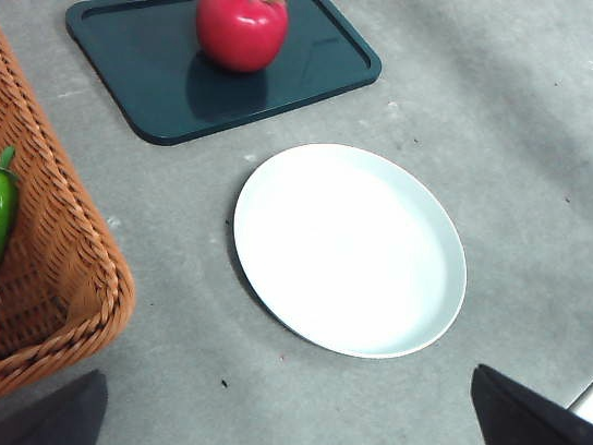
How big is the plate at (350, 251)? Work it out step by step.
Real span ≈ 18.6 cm
Edges: (239, 195), (460, 306)
Span in the image = √((460 - 239)² + (306 - 195)²) = 247 px
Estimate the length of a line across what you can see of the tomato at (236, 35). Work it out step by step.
Real span ≈ 7.4 cm
Edges: (197, 35), (285, 35)
Span in the image = 285 - 197 = 88 px
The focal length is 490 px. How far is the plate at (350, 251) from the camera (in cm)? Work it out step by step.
Distance from the camera = focal length · real span / span in the image = 490 · 18.6 / 247 = 36.9 cm
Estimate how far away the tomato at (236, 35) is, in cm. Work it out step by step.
Distance from the camera = focal length · real span / span in the image = 490 · 7.4 / 88 = 41.2 cm
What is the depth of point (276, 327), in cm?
34.4
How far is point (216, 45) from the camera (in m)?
0.42
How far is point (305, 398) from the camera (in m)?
0.33
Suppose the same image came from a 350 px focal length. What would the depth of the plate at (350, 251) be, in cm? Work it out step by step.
Distance from the camera = focal length · real span / span in the image = 350 · 18.6 / 247 = 26.4 cm
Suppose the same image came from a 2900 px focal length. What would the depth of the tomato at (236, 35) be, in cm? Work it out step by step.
Distance from the camera = focal length · real span / span in the image = 2900 · 7.4 / 88 = 243.9 cm
